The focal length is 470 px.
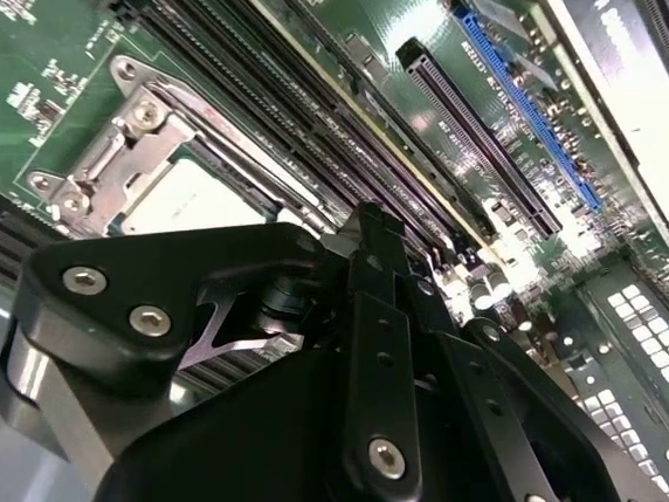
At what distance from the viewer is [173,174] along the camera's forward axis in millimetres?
159

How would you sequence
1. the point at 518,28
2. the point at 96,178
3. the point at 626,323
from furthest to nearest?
the point at 626,323
the point at 96,178
the point at 518,28

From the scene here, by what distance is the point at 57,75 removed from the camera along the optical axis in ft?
0.48

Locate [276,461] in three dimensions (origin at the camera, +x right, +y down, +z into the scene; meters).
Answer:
(-0.008, 0.030, 0.065)

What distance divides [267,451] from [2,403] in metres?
0.05

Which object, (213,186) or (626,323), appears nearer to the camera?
(213,186)

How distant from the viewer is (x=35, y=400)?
76mm

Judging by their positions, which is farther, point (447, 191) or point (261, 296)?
point (447, 191)

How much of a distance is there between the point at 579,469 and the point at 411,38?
0.12 metres

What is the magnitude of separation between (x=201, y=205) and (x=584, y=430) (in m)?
0.13

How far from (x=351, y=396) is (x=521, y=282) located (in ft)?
0.51

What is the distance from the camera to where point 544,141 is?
6.34 inches

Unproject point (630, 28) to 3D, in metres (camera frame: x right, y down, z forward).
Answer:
(0.050, -0.038, 0.077)

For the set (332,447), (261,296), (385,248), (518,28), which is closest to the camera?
(332,447)

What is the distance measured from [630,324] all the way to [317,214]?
131 millimetres

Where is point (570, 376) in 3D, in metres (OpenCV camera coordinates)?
(0.106, 0.056, 0.205)

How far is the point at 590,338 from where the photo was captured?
0.679 feet

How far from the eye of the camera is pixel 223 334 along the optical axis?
0.10 metres

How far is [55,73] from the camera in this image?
0.14m

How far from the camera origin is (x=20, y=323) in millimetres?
72

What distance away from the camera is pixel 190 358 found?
9.6 centimetres

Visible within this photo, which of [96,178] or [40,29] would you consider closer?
[40,29]

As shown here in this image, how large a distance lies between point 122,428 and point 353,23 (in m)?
0.12
